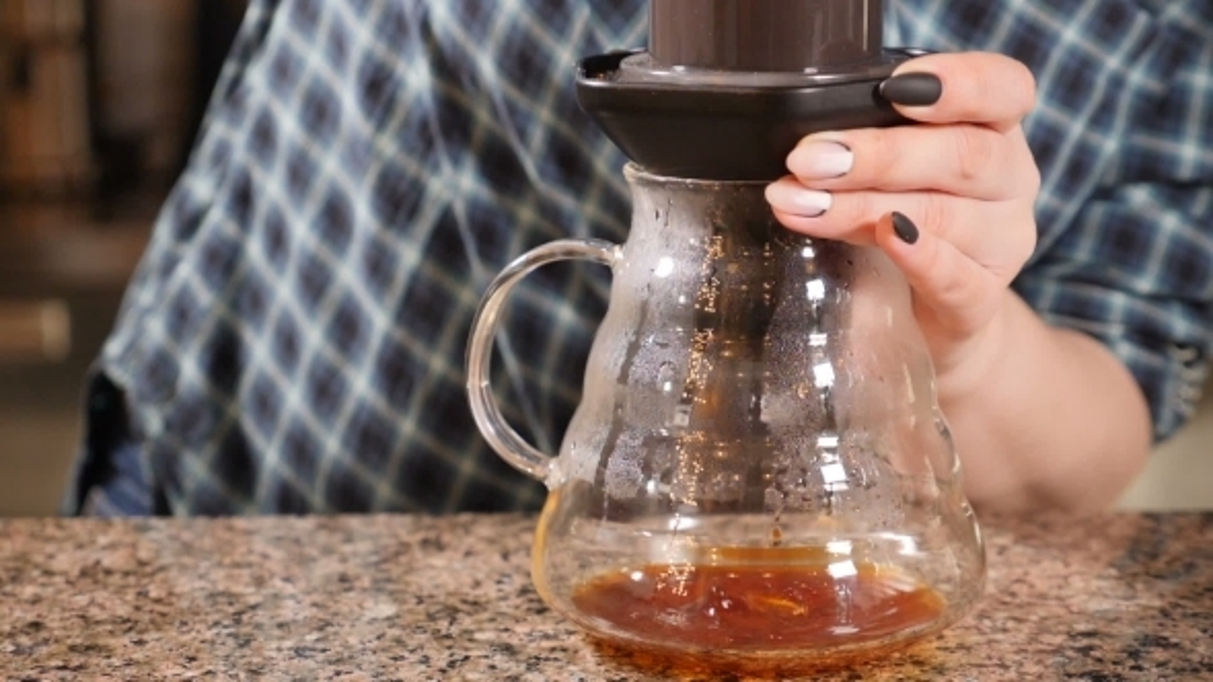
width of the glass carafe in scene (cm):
12
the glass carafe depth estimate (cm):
66
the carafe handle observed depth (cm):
69
